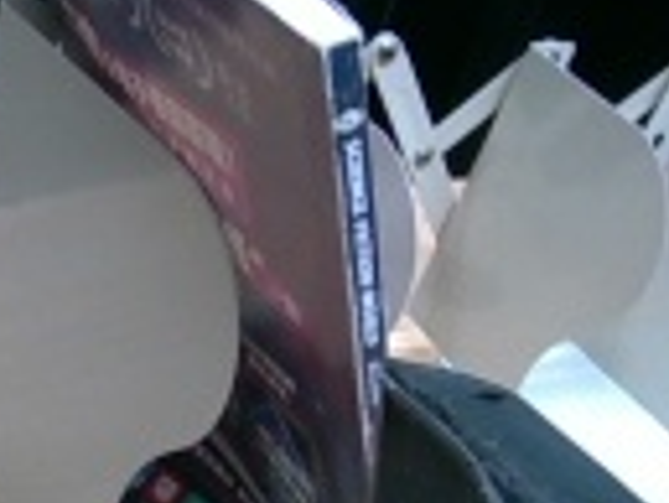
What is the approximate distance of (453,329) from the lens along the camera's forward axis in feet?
1.731

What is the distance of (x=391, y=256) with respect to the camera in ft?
1.188

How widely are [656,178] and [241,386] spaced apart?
0.195 m

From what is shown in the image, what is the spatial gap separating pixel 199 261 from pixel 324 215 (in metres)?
0.070

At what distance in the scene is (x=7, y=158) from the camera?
33.3 centimetres

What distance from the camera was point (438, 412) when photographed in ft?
0.321

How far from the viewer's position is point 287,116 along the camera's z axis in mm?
199

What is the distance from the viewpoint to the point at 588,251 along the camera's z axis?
1.528ft

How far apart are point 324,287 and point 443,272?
0.312 metres

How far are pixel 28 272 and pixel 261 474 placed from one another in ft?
0.305

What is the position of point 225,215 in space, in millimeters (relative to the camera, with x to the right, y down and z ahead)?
(-25, -8, 258)

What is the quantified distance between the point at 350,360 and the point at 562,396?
0.361m

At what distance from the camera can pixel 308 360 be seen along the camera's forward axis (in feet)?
0.812

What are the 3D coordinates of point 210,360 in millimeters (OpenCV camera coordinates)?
(-30, 26, 271)

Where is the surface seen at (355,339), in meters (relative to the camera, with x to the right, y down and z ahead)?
(0.003, 0.017, 0.218)

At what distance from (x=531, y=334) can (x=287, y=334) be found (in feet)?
0.840

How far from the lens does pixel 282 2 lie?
0.184 meters

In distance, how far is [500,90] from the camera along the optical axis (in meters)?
0.493
